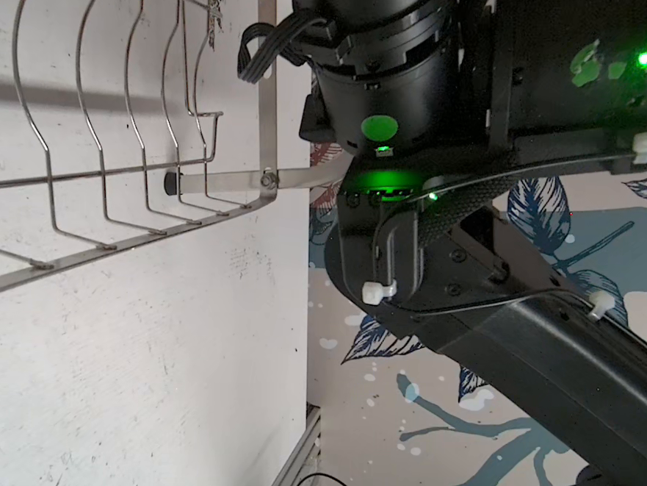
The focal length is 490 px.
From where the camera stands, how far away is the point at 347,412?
2.690 ft

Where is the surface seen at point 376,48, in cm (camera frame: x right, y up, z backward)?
(1.6, 6.6, -19.9)

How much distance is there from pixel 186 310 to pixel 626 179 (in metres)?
0.54

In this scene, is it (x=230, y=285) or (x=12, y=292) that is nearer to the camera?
(x=12, y=292)

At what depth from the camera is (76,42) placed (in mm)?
237

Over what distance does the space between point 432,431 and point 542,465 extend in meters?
0.13

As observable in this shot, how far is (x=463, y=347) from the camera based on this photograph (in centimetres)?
27.4

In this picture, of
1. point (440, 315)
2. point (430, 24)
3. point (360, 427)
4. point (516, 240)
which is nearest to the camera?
point (430, 24)

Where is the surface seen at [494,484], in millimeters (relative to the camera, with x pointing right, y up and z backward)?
(228, -322, -780)

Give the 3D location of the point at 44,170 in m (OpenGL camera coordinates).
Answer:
(-0.139, 0.035, -0.224)

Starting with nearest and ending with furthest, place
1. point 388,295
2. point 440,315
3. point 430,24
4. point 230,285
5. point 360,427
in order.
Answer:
point 430,24
point 388,295
point 440,315
point 230,285
point 360,427

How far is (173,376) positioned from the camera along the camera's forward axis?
0.37 m

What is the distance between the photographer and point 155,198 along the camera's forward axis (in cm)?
33.1

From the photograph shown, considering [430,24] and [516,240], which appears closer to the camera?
[430,24]

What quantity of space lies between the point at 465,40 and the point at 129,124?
18.4 cm

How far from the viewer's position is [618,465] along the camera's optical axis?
11.56 inches

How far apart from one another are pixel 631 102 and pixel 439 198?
2.65 inches

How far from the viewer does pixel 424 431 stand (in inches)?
31.32

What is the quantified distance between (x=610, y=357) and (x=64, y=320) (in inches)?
10.48

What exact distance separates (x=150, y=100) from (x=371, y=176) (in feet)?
0.53

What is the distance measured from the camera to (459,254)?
0.25 meters

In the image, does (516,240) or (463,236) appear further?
(516,240)

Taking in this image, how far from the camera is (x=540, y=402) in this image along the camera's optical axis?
283 mm
